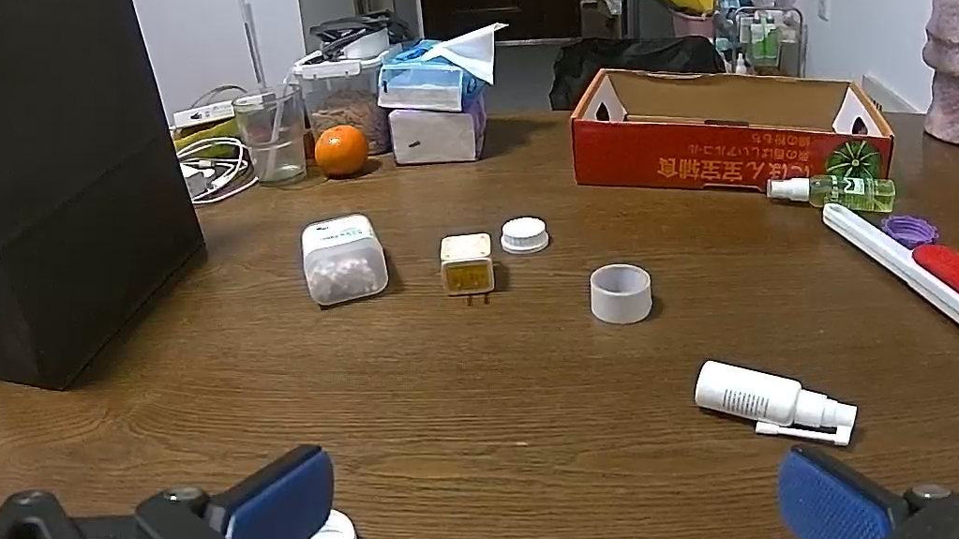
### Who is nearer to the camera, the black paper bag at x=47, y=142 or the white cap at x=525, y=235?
The black paper bag.

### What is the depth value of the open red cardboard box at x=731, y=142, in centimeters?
Approx. 67.2 cm.

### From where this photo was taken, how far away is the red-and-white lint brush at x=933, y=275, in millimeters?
Approx. 495 mm.

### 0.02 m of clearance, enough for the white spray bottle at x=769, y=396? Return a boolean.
False

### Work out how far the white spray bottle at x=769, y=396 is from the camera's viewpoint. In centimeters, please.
Approx. 39.3 cm.

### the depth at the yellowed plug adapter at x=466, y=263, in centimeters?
Approx. 53.6 cm.

